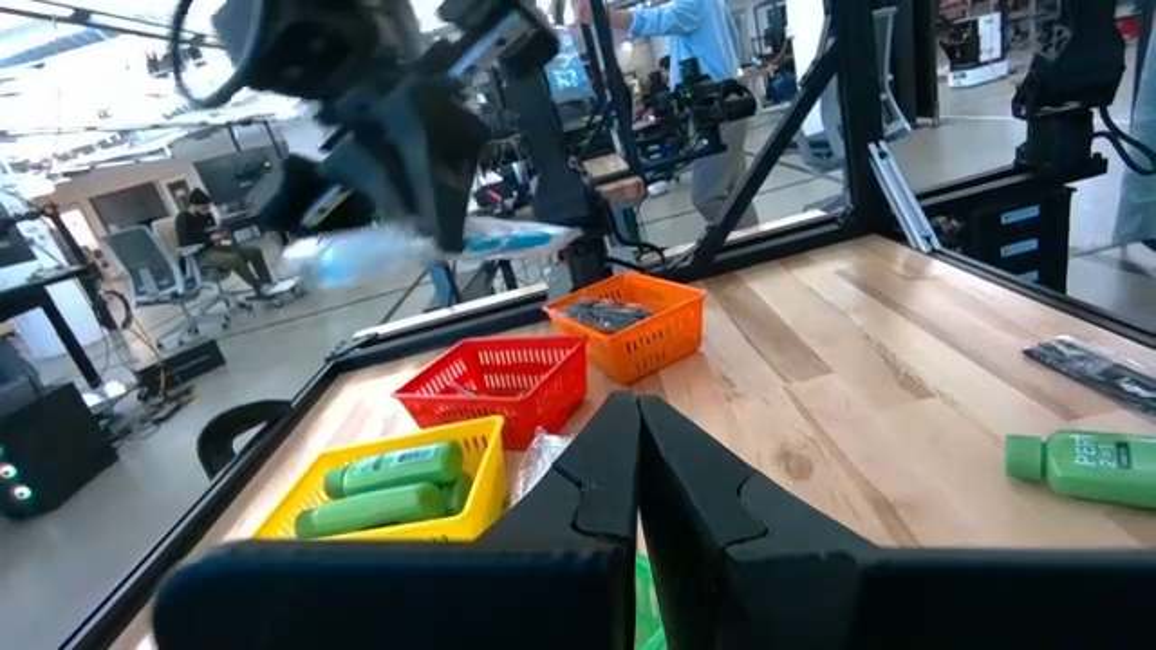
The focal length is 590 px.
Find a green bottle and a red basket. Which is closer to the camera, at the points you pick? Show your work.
Green bottle: pixel (1093, 466), depth ~ 27.8 cm
Red basket: pixel (515, 376), depth ~ 57.2 cm
Comparison: 27.8 < 57.2
Closer: green bottle
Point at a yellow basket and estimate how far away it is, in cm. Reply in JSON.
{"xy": [475, 434], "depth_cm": 42.2}
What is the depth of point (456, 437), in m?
0.422
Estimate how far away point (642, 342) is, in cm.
52.3
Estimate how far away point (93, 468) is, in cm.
275.3
